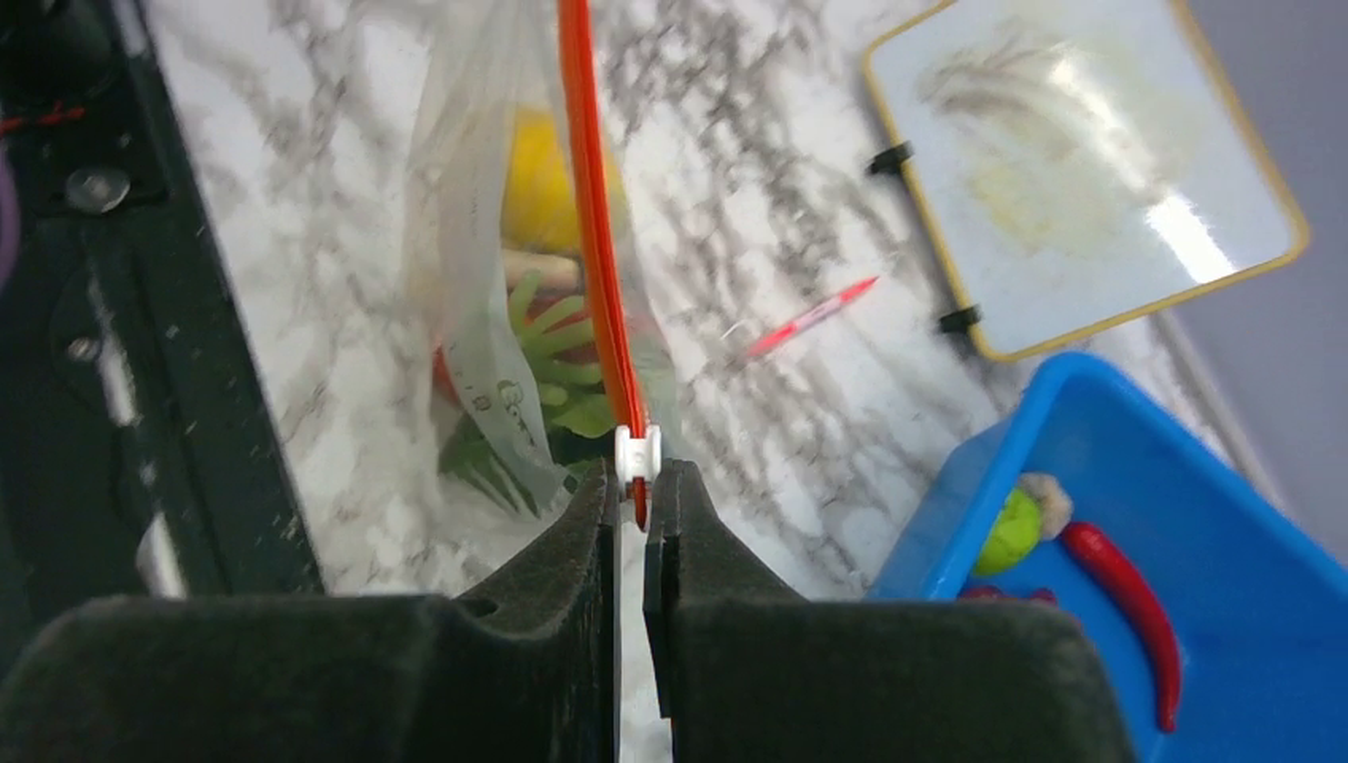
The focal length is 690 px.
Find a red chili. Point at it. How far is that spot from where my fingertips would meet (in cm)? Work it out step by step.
Where the fingertips would meet: at (647, 471), depth: about 14.9 cm
Red chili: at (1097, 555), depth: about 49.9 cm
Ahead = object depth - fingertip depth = 49.9 - 14.9 = 35.0 cm
Right of the fingertips: about 31.2 cm
Down from the fingertips: about 10.5 cm
Straight-line distance = sqrt(ahead^2 + right^2 + down^2) = sqrt(35.0^2 + 31.2^2 + 10.5^2) = 48.0 cm
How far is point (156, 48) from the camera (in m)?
0.447
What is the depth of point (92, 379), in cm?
37.8
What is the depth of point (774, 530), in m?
0.468
